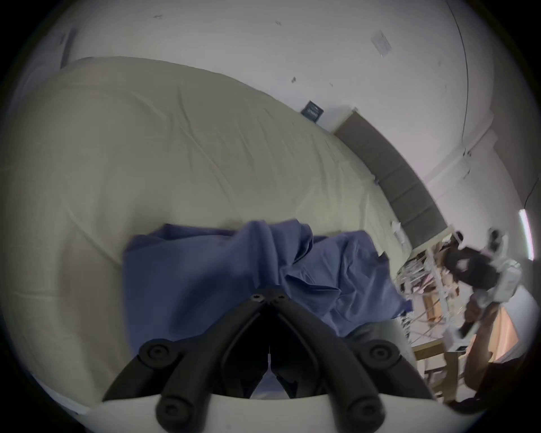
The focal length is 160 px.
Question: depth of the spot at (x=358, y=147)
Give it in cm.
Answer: 99.2

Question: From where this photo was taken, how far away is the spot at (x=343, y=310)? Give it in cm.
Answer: 17.8

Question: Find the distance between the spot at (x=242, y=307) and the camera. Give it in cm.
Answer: 7.8

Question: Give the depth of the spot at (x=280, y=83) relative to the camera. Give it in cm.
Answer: 82.1

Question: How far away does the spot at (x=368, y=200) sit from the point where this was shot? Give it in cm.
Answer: 51.7

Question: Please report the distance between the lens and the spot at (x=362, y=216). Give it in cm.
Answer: 40.0

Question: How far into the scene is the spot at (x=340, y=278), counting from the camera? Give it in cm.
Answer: 20.3

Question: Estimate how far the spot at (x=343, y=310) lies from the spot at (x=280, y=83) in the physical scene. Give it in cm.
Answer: 120.2

